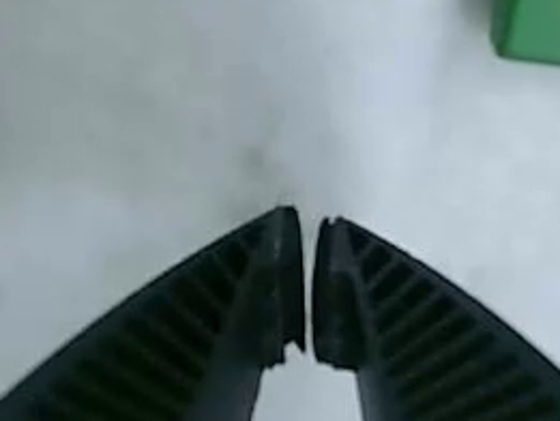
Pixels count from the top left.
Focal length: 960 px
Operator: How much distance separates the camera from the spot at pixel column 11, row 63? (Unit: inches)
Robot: About 4.7 in.
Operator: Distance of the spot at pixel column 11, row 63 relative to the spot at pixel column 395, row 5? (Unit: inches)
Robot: About 1.9 in.
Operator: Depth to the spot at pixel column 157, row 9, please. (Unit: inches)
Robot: About 4.5 in.
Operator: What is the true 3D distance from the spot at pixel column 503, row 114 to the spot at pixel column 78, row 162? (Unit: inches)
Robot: About 2.1 in.
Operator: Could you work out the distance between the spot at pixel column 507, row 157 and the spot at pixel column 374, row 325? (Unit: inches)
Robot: About 1.2 in.
